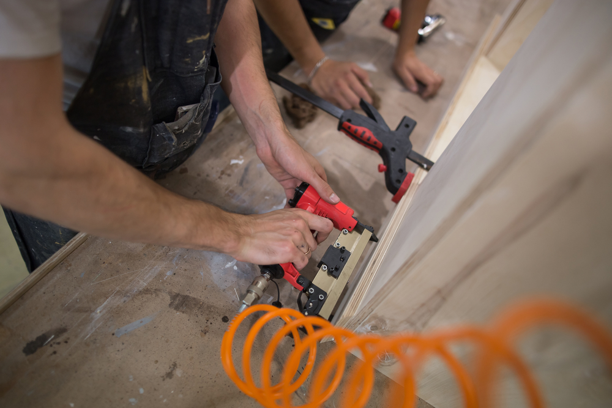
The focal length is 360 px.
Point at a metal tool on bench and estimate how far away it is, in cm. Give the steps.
Position in the image: (371, 136)
Edges: (267, 69), (428, 169)
Span in the image = √((428 - 267)² + (169 - 69)²) = 190 px
True span ≈ 34.0 cm
Distance from the camera = focal length × true span / span in the image = 360 × 34.0 / 190 = 64.4 cm
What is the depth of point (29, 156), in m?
0.292
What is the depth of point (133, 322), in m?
0.455
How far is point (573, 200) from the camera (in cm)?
22.3
